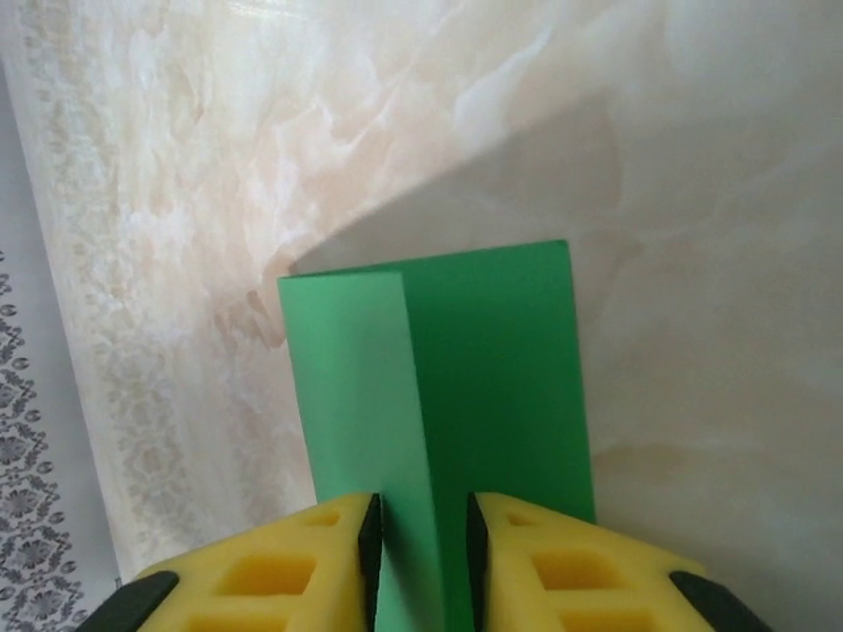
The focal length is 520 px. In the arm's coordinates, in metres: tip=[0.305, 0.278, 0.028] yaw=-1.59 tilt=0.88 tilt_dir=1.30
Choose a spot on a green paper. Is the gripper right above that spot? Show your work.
Green paper: pixel (437, 362)
Where the gripper would land: (425, 517)
Gap right in the image ≈ 0.008 m
Gap up in the image ≈ 0.032 m
Image right, in the arm's axes = (cos(yaw), sin(yaw)) = (cos(-1.59), sin(-1.59)) = (-0.019, -1.000)
Image up, in the arm's axes = (-sin(yaw), cos(yaw)) = (1.000, -0.019)
Move = gap right * image right + gap up * image up = 0.008 * (-0.019, -1.000) + 0.032 * (1.000, -0.019) = (0.032, -0.009) m
Goal = tip + move = (0.305, 0.278) + (0.032, -0.009) = (0.337, 0.269) m
Distance to move = sqrt(0.032^2 + (-0.009)^2) = 0.033 m
Lined up (within 0.02 m)? 0.033 >= 0.02, so no
